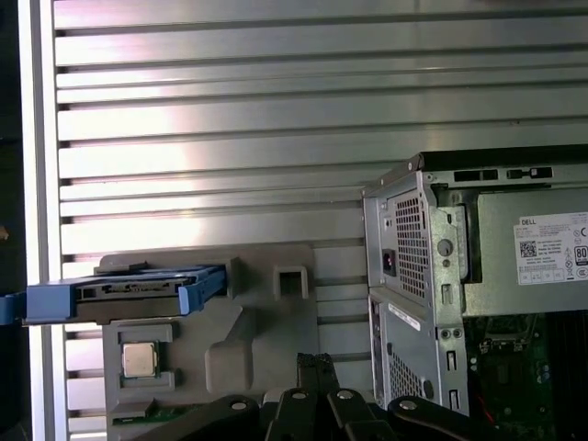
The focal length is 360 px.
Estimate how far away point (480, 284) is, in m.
0.222
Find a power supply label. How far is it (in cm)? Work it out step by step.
Pixel: (549, 243)
Edges: (550, 215), (555, 282)
Span in the image = sqrt((555 - 550)**2 + (282 - 215)**2) = 67 px
True span ~ 4.2 cm
Depth = focal length * true span / span in the image = 360 * 4.2 / 67 = 22.6 cm
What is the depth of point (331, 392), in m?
0.115
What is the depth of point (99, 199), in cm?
37.6
